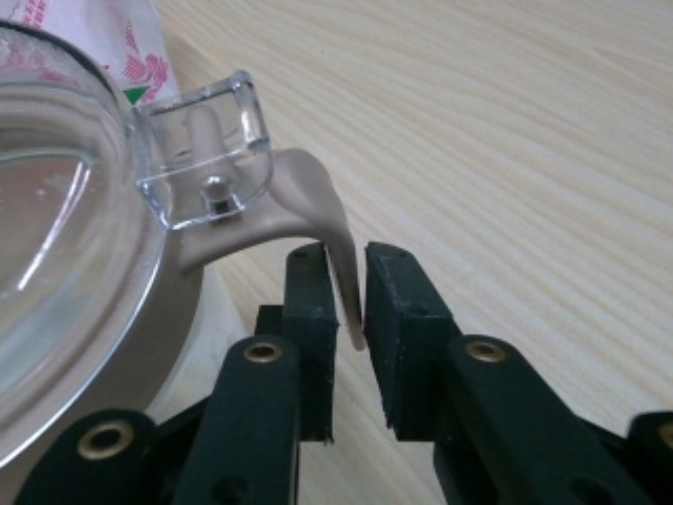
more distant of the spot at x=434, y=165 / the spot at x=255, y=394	spot at x=434, y=165
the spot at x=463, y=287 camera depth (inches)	6.4
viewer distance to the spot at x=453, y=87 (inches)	8.7
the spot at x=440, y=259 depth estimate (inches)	6.6
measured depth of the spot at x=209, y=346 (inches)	5.8
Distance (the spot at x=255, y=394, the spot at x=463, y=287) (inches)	4.5
